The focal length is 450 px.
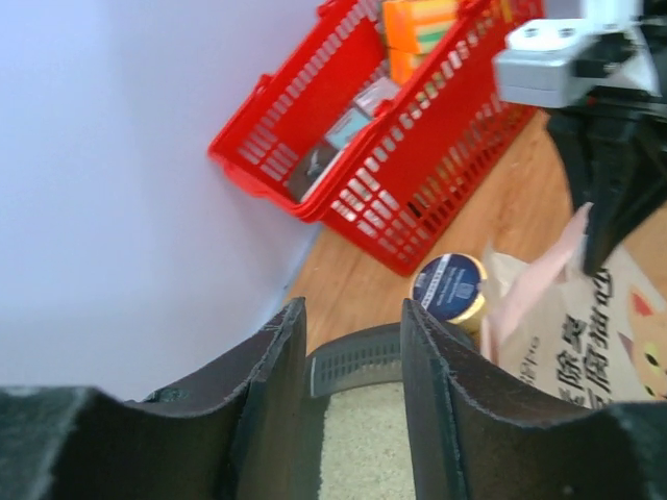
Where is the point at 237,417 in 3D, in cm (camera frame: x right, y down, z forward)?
(-1.3, 2.2, 6.1)

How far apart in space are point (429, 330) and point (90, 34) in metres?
0.644

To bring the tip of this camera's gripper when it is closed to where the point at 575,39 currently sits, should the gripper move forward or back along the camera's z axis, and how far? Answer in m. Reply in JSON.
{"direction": "forward", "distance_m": 0.054}

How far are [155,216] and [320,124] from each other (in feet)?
1.010

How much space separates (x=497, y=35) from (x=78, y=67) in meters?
0.523

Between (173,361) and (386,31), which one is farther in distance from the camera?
(386,31)

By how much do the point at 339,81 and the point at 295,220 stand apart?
0.254m

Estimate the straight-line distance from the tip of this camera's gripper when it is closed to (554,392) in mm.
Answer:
187

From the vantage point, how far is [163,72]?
2.124ft

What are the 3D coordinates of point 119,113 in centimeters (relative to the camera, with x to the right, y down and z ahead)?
(-28.6, -18.3, 61.7)

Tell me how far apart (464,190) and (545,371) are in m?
0.411

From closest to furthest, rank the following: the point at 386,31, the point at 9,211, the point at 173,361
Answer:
the point at 9,211 → the point at 173,361 → the point at 386,31

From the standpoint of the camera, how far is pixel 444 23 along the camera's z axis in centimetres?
64.2

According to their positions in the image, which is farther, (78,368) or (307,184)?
(307,184)

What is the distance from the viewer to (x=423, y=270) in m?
0.597

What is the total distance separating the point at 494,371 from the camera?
90 millimetres

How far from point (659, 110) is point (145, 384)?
70.2 centimetres

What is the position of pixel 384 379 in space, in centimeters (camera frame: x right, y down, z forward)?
(5.8, 14.9, 51.5)

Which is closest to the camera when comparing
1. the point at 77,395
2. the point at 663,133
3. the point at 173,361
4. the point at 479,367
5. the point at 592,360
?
the point at 77,395

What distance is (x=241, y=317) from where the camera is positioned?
78.6 centimetres

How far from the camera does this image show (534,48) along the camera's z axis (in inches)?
8.36

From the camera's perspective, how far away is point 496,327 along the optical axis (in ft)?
0.831

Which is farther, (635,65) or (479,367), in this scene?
(635,65)

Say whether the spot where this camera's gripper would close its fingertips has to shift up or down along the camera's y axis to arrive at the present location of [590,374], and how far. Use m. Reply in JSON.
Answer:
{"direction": "down", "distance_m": 0.064}

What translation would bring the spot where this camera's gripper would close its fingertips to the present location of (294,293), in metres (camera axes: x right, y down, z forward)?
(-0.074, 0.057, 0.644)

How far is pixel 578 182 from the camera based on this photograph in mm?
282

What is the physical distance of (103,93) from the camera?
0.601 metres
